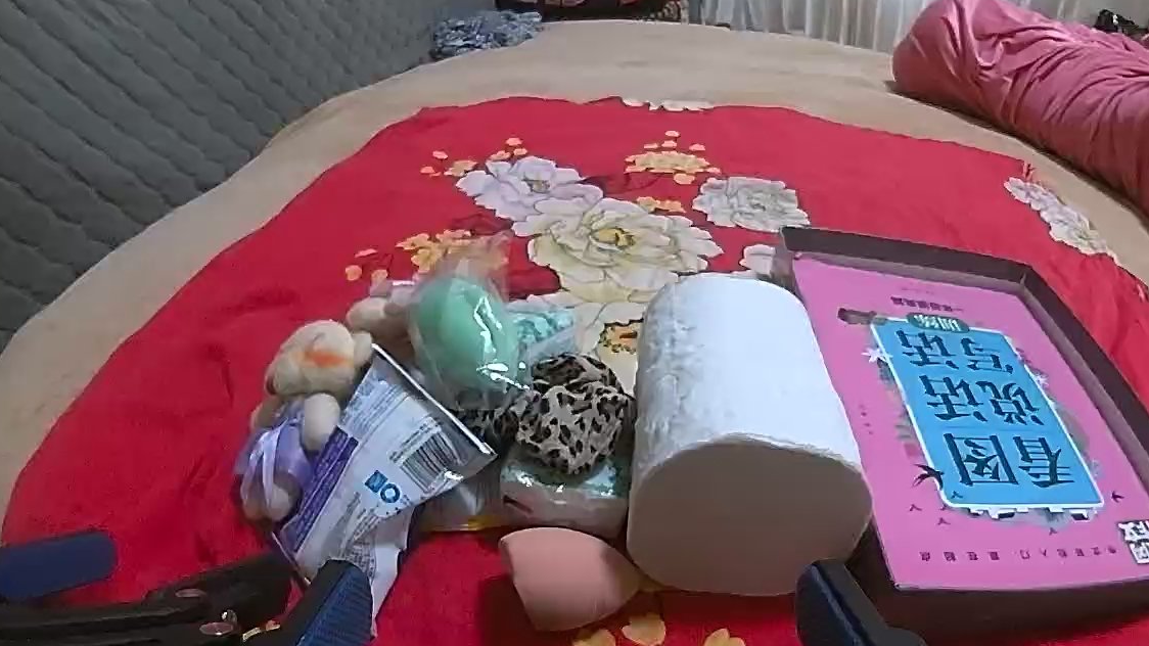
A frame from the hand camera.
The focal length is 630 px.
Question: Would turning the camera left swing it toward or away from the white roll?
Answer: away from

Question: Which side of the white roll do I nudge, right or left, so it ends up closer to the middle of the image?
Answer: right

